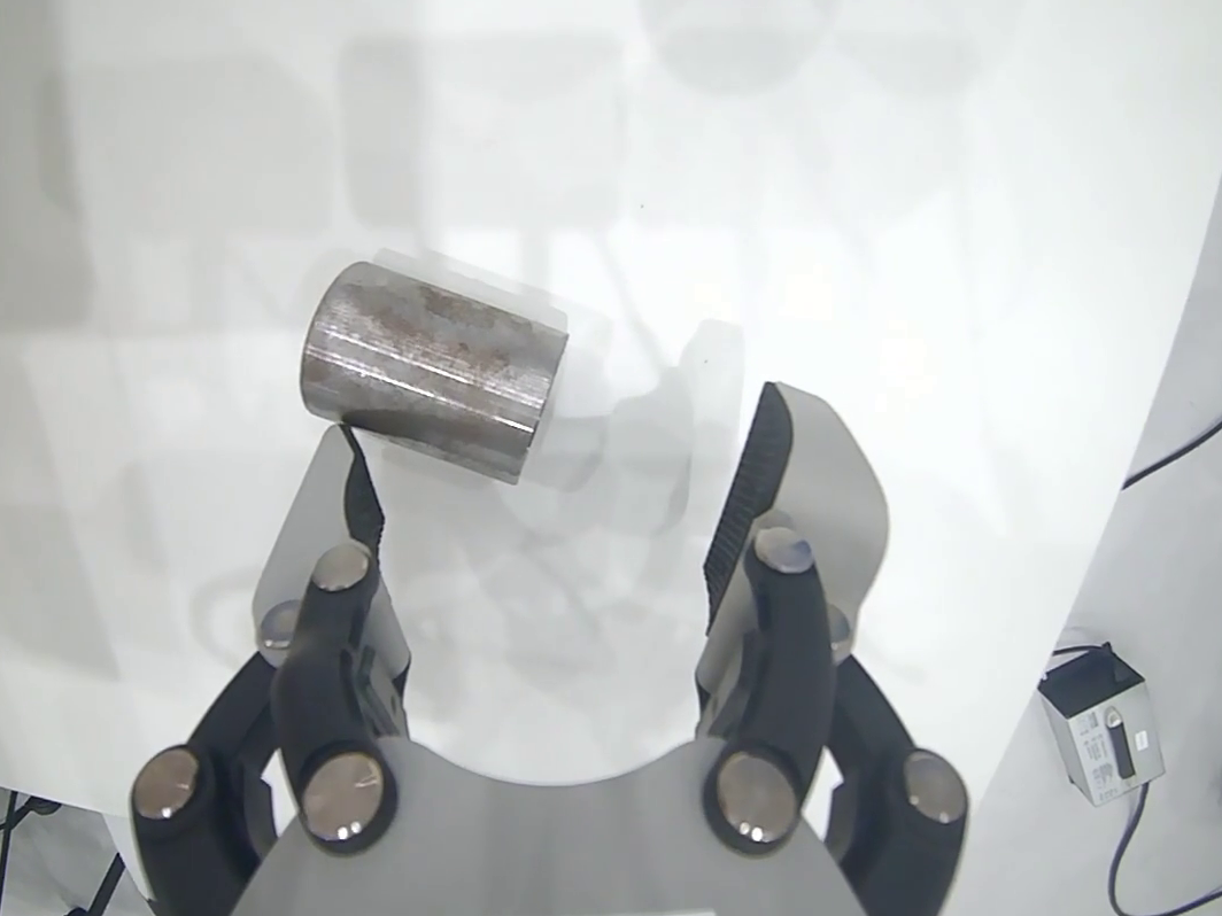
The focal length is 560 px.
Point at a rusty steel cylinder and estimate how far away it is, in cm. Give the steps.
Location: (431, 375)
Opposite edges: (310, 326), (543, 409)
Apparent span = √((543 − 310)² + (409 − 326)²) = 247 px
True span ≈ 5.2 cm
Depth = focal length × true span ÷ apparent span = 560 × 5.2 ÷ 247 = 11.8 cm
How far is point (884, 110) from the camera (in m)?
0.12
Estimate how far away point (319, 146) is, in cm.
13.3
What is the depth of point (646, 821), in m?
0.06
